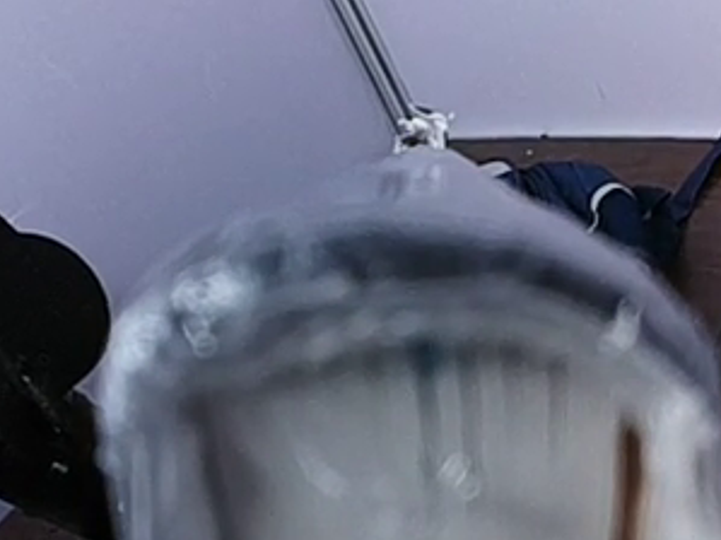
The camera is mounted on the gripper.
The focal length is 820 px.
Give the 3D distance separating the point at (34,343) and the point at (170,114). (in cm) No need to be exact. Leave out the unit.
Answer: 66
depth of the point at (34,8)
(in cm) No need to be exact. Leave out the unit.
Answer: 77
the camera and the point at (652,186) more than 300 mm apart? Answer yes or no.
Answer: Yes.
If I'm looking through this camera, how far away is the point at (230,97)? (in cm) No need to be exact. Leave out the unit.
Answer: 93
